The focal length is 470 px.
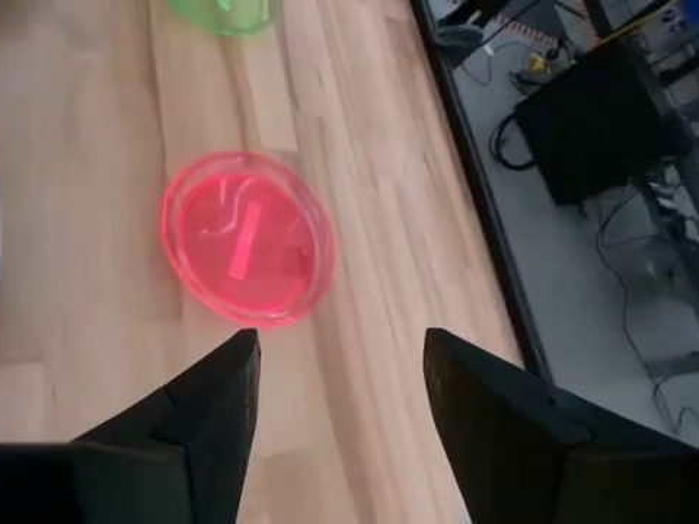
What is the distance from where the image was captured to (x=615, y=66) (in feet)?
7.272

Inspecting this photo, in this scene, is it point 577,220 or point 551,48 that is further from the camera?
point 551,48

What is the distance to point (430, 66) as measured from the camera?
669 millimetres

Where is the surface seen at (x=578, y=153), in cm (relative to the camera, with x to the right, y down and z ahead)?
(110.7, -52.8, 240.1)

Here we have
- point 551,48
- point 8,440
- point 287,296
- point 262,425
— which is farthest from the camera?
point 551,48

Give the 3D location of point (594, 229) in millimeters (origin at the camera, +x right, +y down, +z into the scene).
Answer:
(1311, -176, 2664)

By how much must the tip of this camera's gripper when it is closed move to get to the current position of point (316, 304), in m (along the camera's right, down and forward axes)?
(-0.030, 0.019, 0.304)

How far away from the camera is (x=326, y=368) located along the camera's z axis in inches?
15.66

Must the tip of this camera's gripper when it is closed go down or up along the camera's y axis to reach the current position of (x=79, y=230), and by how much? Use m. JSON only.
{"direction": "up", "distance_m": 0.041}

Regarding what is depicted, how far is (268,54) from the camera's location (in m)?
0.489

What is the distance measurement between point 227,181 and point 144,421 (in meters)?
0.362

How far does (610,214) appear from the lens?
9.091ft

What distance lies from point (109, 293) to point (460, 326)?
0.354 metres

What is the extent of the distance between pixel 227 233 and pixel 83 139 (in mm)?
131

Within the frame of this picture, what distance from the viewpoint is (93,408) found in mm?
283

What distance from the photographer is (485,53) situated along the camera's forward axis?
2.714 metres

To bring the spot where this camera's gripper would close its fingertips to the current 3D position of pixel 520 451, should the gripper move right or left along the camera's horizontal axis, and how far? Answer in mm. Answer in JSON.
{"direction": "right", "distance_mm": 25}

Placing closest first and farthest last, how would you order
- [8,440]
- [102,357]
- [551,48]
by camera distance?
[8,440] < [102,357] < [551,48]

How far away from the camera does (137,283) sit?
1.069 feet

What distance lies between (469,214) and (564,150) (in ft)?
6.931

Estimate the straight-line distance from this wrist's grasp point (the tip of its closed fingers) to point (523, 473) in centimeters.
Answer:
4.8

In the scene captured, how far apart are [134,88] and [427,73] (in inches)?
16.33

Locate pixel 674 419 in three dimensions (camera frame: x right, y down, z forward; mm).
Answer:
(1567, 767, 2421)

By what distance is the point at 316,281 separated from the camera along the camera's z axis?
16.56 inches

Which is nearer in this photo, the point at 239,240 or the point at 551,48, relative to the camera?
the point at 239,240

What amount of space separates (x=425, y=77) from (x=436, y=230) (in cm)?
23.9
